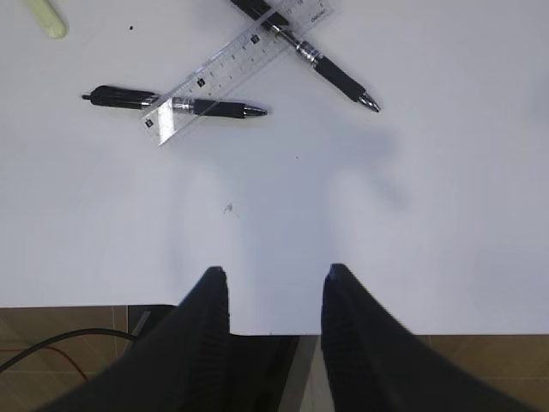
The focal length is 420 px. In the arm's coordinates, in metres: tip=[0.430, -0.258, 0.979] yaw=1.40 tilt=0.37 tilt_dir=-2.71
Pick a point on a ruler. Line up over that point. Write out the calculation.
Ruler: pixel (236, 64)
Spot straight below the gripper: (322, 194)
Gap right in the image: about -0.063 m
Gap up in the image: about 0.093 m
Image right, in the arm's axes = (cos(yaw), sin(yaw)) = (cos(1.40), sin(1.40)) = (0.170, 0.985)
Image up, in the arm's axes = (-sin(yaw), cos(yaw)) = (-0.985, 0.170)
Move = gap right * image right + gap up * image up = -0.063 * (0.170, 0.985) + 0.093 * (-0.985, 0.170) = (-0.102, -0.046) m
New position = tip + move = (0.430, -0.258) + (-0.102, -0.046) = (0.328, -0.304) m
Length of the move = sqrt((-0.102)^2 + (-0.046)^2) = 0.112 m
Lined up to begin with (within 0.02 m)? 0.112 >= 0.02, so no
